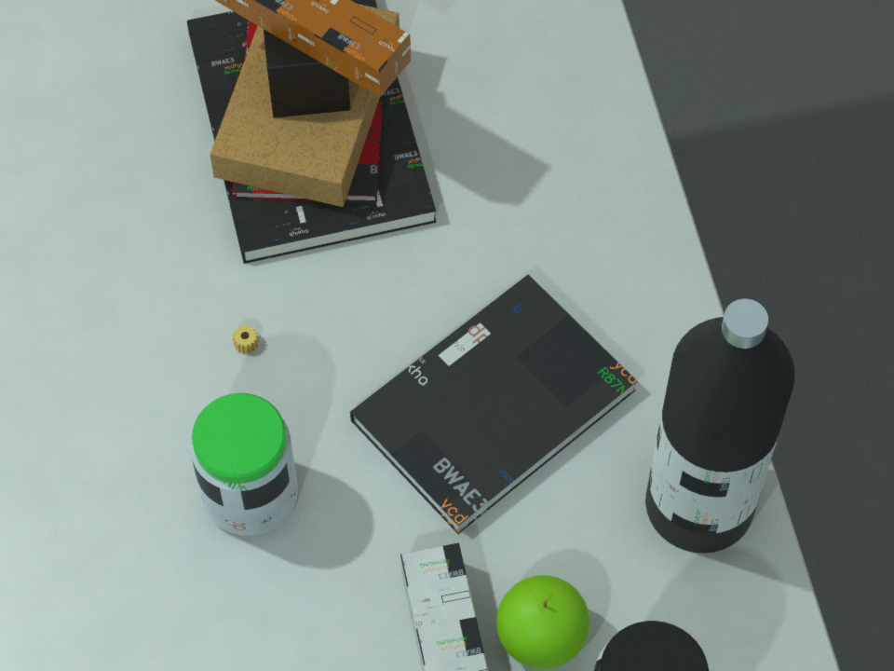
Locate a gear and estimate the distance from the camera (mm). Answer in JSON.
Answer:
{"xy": [245, 339], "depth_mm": 1841}

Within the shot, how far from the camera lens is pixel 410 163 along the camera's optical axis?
1.916 m

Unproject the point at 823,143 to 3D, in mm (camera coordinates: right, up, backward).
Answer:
(480, 245, -2832)

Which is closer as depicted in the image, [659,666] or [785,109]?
[659,666]

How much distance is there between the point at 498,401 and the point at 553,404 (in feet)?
0.147

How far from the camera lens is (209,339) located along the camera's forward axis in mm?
1857

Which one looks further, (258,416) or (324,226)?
(324,226)

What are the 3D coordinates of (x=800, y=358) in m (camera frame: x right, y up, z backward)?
(0.427, -0.028, -2.686)

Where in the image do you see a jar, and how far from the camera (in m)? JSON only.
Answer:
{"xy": [244, 464], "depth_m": 1.679}

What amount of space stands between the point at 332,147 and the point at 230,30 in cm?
19.0

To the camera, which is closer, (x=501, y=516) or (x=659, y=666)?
(x=659, y=666)

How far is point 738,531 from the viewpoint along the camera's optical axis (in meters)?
1.751

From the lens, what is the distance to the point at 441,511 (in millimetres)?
1778

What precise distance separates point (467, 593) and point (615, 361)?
0.246 meters

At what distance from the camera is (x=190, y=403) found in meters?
1.829

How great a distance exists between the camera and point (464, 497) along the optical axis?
177.0 centimetres

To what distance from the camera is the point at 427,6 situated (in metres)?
2.017

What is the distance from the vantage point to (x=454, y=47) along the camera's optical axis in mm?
1996

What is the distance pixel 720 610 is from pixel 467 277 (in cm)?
36.0
